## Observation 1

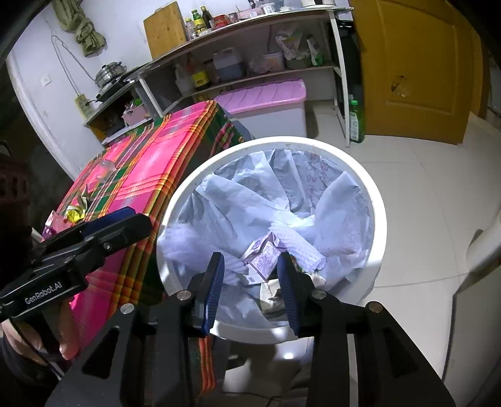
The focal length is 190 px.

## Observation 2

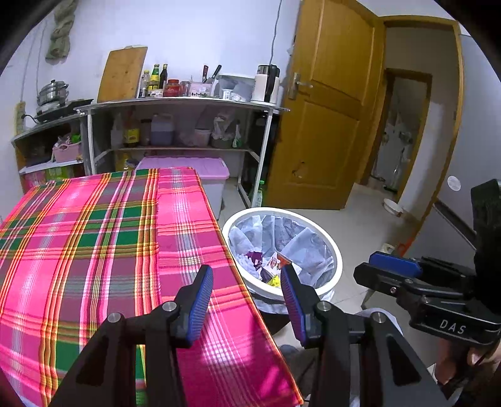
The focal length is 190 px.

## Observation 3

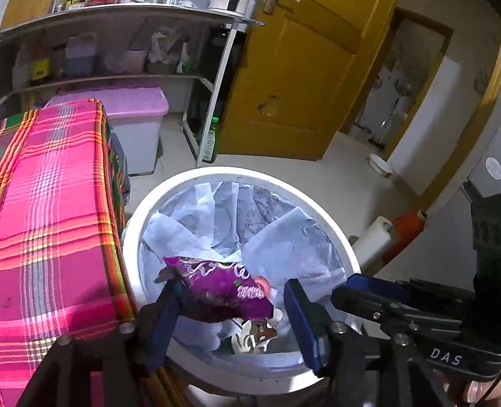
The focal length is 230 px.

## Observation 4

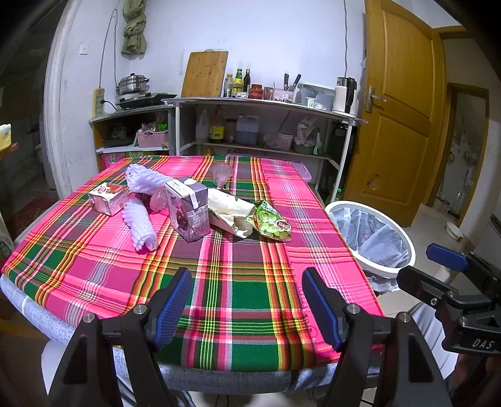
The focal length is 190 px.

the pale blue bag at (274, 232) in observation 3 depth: 31 cm
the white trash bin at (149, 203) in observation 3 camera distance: 19 cm
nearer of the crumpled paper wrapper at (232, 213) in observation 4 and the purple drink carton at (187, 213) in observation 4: the purple drink carton
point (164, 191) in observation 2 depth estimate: 39 cm
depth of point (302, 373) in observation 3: 13 cm
